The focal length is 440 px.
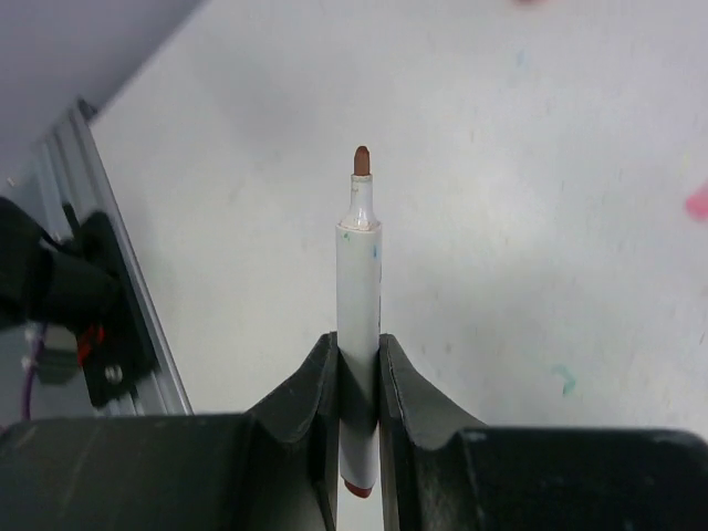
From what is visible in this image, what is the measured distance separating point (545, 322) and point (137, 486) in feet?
0.798

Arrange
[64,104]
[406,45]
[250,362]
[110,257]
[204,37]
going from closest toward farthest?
1. [250,362]
2. [406,45]
3. [110,257]
4. [204,37]
5. [64,104]

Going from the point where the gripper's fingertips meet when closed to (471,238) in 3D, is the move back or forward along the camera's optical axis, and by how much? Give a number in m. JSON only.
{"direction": "forward", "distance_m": 0.126}

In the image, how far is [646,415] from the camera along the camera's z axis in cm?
21.1

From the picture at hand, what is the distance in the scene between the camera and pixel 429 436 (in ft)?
0.221

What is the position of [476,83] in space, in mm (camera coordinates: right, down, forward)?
(80, -134, 306)

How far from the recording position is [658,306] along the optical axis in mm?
221

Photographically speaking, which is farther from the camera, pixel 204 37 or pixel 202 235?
pixel 204 37

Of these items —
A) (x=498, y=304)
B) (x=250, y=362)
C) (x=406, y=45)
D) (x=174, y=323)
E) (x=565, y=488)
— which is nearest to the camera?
(x=565, y=488)

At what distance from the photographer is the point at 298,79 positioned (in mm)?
387

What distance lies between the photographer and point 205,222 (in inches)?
15.15

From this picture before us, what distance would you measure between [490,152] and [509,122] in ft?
0.078

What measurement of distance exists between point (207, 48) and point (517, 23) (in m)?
0.323

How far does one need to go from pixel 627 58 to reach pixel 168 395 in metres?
0.398

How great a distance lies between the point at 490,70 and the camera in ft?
0.998

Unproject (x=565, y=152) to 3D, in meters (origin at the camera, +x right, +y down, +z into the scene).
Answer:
(0.124, -0.074, 0.265)

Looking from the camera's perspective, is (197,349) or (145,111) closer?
(197,349)

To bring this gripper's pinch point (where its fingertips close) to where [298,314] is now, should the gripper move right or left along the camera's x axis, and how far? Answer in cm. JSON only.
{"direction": "left", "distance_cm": 4.5}

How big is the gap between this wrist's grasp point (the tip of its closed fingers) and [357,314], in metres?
0.037

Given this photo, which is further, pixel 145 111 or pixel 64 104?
pixel 64 104

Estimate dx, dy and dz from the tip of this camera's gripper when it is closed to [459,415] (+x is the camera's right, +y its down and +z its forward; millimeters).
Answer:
(19, 9, -69)

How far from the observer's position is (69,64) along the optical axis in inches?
20.05

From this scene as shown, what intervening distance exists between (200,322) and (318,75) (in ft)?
0.763

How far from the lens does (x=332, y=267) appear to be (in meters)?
0.314

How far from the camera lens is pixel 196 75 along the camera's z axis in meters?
0.456

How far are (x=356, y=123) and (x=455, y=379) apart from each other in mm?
209

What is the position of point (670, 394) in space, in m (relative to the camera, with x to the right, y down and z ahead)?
(0.150, 0.059, 0.209)
